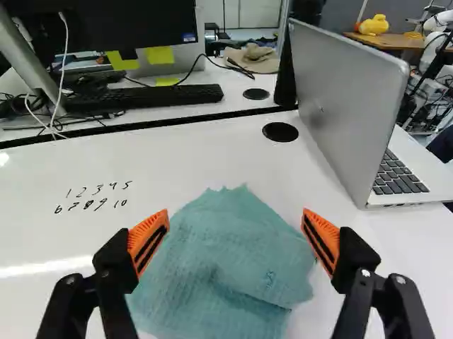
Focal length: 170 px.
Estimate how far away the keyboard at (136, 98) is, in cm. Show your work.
Real size: about 43.1 cm
Opposite edges: (65, 103), (223, 93)
Apparent size = sqrt((223 - 65)^2 + (103 - 93)^2) = 158 px
Depth = focal length * real size / apparent size = 170 * 43.1 / 158 = 46.4 cm
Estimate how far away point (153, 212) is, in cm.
26.8
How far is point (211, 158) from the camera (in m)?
0.356
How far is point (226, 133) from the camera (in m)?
0.418
